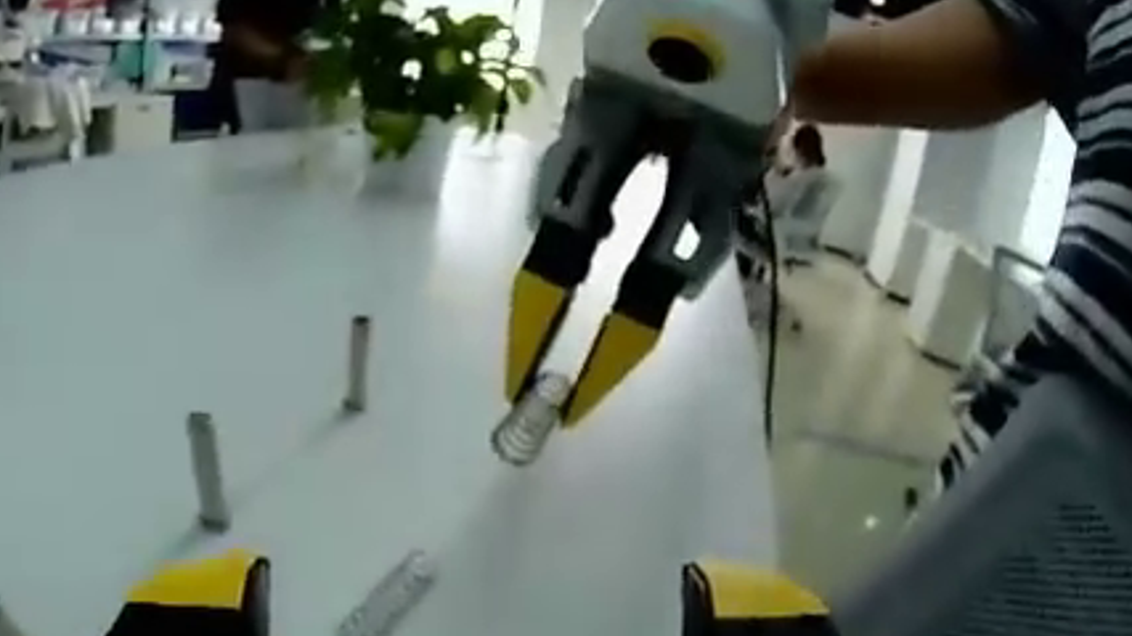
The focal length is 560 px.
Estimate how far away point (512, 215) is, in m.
0.833
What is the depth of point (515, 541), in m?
0.243
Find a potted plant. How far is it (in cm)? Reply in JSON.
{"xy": [425, 72], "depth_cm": 77.4}
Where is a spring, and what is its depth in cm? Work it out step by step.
Location: (518, 441)
Opposite edges: (505, 460), (561, 377)
Size in pixels = sqrt((561 - 505)^2 + (460 - 377)^2) = 100 px
True size ≈ 3.8 cm
Depth = focal length * true size / size in pixels = 560 * 3.8 / 100 = 21.3 cm
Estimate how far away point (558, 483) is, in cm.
28.7
